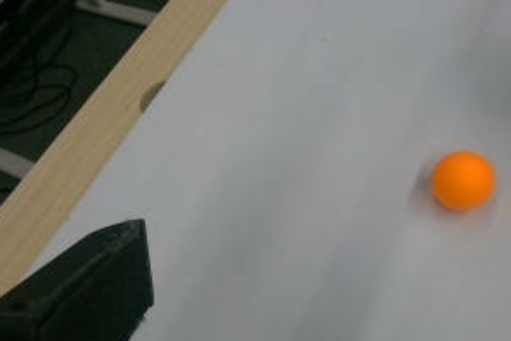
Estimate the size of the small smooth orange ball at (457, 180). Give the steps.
True size ≈ 3.8 cm
Opposite edges: (432, 180), (494, 180)
Size in pixels = 494 - 432 = 62 px
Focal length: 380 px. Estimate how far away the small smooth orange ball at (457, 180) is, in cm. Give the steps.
Distance = focal length · true size / size in pixels = 380 · 3.8 / 62 = 23.3 cm
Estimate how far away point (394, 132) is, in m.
0.305
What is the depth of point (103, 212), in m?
0.313
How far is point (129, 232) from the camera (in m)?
0.079
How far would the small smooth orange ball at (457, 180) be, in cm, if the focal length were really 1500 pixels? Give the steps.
Distance = focal length · true size / size in pixels = 1500 · 3.8 / 62 = 91.9 cm
